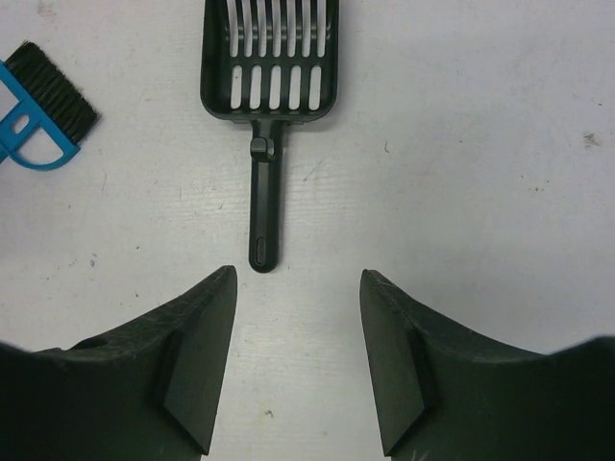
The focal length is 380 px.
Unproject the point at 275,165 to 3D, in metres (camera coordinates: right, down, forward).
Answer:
(-0.022, -0.047, 0.279)

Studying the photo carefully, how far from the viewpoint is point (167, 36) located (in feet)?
1.01

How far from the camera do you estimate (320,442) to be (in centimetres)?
28.7

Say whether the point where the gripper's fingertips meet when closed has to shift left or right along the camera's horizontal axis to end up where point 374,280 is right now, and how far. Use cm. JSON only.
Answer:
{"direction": "right", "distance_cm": 2.6}

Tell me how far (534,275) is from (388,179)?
126mm

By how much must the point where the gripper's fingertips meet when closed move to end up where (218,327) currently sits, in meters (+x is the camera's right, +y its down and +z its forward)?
(-0.025, 0.013, -0.027)

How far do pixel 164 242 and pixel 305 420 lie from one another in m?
0.18

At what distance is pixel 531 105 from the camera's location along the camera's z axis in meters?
0.27

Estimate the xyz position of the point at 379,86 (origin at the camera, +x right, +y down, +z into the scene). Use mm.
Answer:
(56, -108, 287)

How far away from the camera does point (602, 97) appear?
10.51 inches

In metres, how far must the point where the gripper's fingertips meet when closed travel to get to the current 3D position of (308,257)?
0.14

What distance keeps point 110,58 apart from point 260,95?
0.444ft

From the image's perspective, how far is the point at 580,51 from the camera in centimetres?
26.9

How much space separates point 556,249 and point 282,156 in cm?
21.1

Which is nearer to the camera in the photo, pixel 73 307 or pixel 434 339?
pixel 434 339

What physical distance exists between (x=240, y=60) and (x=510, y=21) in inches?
8.06

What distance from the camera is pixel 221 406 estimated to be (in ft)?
0.97

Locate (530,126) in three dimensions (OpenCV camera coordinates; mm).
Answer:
(164, -75, 273)

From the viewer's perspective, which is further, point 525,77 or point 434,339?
point 525,77

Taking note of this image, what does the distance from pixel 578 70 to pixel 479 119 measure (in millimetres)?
76

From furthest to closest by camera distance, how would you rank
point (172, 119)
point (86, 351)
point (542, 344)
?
1. point (172, 119)
2. point (542, 344)
3. point (86, 351)

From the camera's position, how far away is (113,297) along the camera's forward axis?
0.31 m

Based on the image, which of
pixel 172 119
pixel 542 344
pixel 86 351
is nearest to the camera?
pixel 86 351

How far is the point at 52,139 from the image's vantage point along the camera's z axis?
1.044 feet

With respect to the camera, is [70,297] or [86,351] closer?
[86,351]

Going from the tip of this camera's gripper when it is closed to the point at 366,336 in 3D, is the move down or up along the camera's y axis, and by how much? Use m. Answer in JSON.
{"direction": "down", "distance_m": 0.020}

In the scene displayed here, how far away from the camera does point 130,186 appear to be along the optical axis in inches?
12.20
